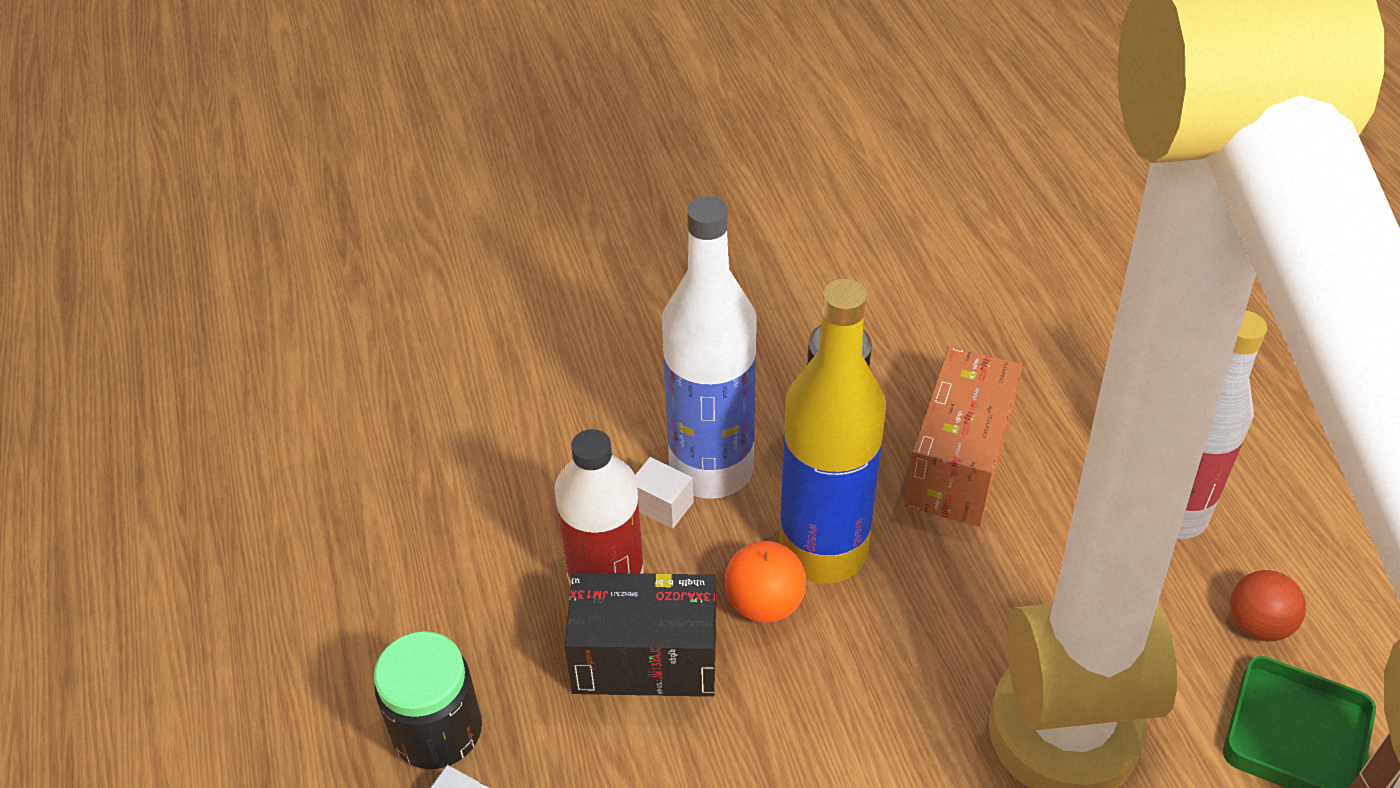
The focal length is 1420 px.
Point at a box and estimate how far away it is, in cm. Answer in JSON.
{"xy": [642, 634], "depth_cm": 107.2}
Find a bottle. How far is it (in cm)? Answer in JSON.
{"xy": [832, 445], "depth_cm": 105.2}
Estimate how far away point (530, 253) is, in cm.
146.4
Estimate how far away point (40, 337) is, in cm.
139.4
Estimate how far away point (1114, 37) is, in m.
1.703
